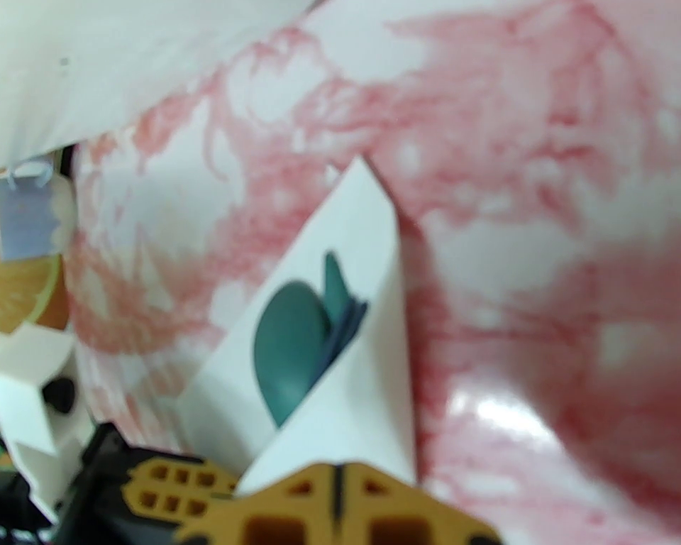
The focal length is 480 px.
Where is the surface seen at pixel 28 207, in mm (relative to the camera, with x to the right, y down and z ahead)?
(-315, -62, 392)

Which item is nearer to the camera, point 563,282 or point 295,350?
point 563,282

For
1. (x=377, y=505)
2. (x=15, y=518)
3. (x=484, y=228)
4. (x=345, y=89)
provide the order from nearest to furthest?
(x=377, y=505), (x=484, y=228), (x=345, y=89), (x=15, y=518)

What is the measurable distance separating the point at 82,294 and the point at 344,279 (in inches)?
17.00

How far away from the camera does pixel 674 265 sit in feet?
0.234

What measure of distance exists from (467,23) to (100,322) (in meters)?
0.415

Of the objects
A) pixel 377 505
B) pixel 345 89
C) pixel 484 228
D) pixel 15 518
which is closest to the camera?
pixel 377 505

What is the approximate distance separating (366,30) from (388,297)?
7.4cm

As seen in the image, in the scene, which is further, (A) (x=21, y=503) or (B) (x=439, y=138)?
(A) (x=21, y=503)

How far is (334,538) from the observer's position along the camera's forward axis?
0.063m

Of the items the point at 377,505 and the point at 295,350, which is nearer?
the point at 377,505

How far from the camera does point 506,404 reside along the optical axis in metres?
0.104

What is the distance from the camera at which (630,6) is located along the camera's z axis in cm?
6.7

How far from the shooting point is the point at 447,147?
0.107 meters

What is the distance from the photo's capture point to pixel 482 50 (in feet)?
0.310

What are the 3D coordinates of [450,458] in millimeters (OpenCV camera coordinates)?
(30, 50, 118)

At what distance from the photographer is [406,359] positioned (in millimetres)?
122

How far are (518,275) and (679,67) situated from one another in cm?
5.7

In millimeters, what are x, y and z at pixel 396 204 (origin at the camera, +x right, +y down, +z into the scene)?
(14, -17, 121)

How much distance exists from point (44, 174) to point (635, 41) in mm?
499

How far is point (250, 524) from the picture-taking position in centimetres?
6.9

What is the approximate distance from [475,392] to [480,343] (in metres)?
0.013

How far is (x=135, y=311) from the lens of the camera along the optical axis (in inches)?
12.04
